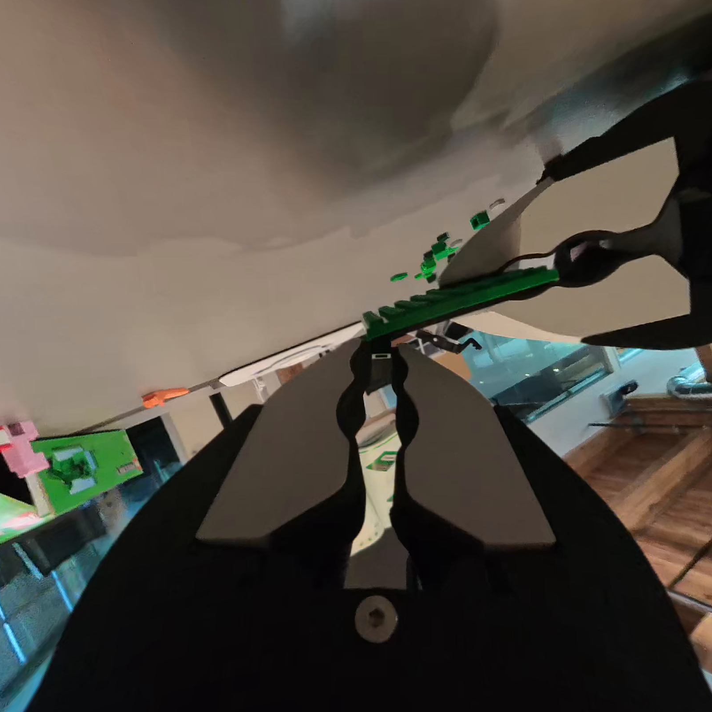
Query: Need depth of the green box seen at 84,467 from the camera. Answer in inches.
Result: Its depth is about 16.8 in.
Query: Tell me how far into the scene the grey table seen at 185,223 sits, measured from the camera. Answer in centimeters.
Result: Depth: 12.4 cm.
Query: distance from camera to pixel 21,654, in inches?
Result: Close to 182.3 in.
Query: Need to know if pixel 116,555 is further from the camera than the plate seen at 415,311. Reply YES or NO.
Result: NO
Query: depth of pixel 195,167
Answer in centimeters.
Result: Maybe 10.2 cm.
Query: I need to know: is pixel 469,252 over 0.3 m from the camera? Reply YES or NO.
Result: NO
